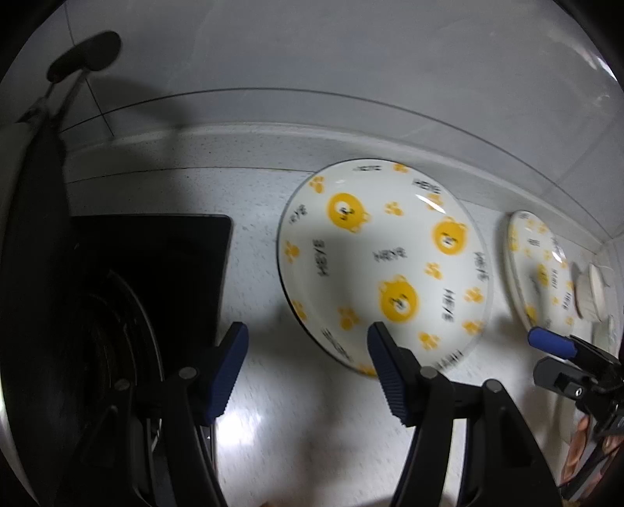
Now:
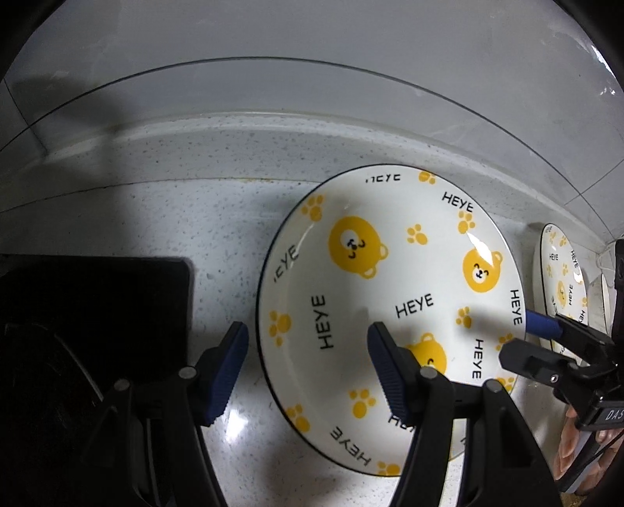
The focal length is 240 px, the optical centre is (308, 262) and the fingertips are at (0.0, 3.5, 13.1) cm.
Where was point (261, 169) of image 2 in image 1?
[283, 162]
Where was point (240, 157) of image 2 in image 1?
[269, 153]
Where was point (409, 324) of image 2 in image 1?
[386, 268]
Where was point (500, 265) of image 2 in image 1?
[466, 234]
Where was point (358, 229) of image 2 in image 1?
[348, 201]
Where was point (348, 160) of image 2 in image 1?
[341, 156]
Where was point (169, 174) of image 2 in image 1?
[216, 162]
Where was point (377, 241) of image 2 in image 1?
[362, 210]
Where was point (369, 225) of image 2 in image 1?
[357, 199]
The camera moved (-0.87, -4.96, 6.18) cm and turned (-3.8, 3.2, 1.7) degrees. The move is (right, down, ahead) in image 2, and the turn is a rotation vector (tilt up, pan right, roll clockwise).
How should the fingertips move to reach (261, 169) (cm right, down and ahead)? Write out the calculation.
In image 1: (283, 162)
Lens distortion: too large to triangulate
Depth by eye ~ 15.1 cm
Right of the camera ~ -3.2 cm
Down from the camera ~ -6.3 cm
From the fingertips = (right, down, depth) - fingertips = (-3.2, -6.3, 15.1) - (0.0, 3.5, 13.1) = (-3.2, -9.8, 2.0) cm
If I closed now, would that point be between the fingertips? no
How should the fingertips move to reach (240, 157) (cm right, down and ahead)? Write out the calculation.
In image 1: (269, 153)
Lens distortion: too large to triangulate
Depth by eye ~ 14.0 cm
Right of the camera ~ -4.5 cm
Down from the camera ~ -6.8 cm
From the fingertips = (right, down, depth) - fingertips = (-4.5, -6.8, 14.0) - (0.0, 3.5, 13.1) = (-4.5, -10.3, 0.9) cm
If I closed now, would that point be between the fingertips? no
